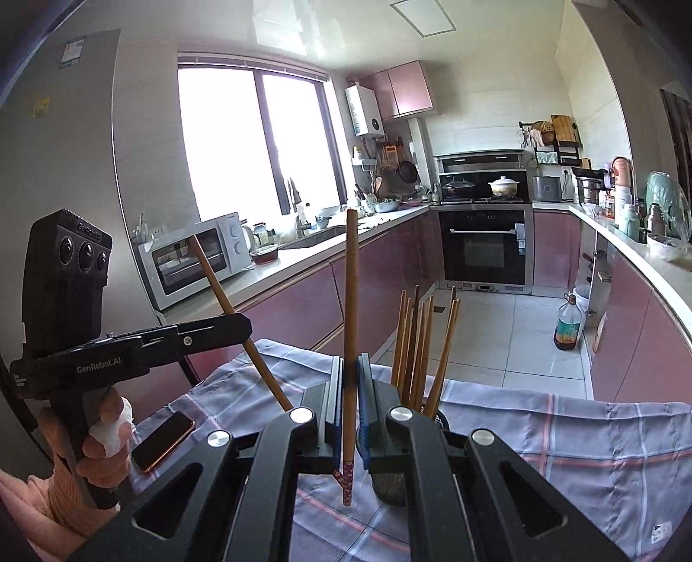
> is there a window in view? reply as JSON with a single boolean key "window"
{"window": true}
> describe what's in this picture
A gripper holds a wooden stick upright over a table with a checked cloth, with a second hand-held gripper on the left and a kitchen with pink cabinets behind.
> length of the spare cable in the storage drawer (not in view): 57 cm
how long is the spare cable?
57 cm
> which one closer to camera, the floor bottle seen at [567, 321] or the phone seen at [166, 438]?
The phone
